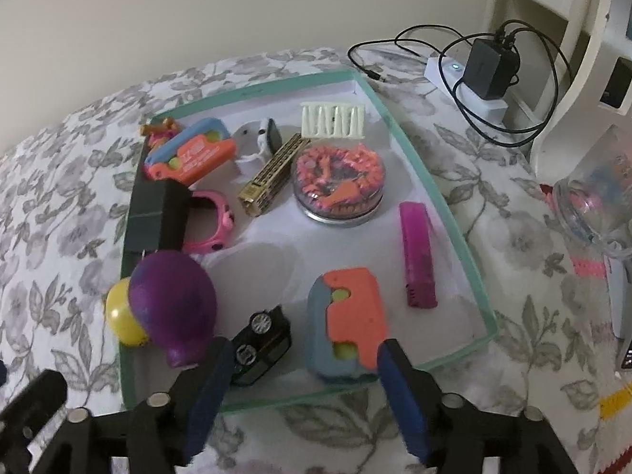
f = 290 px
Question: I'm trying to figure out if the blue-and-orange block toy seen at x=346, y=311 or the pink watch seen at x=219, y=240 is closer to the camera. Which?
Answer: blue-and-orange block toy

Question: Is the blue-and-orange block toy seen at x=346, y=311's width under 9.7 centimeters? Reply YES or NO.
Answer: YES

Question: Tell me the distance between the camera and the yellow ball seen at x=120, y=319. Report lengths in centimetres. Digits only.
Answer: 15

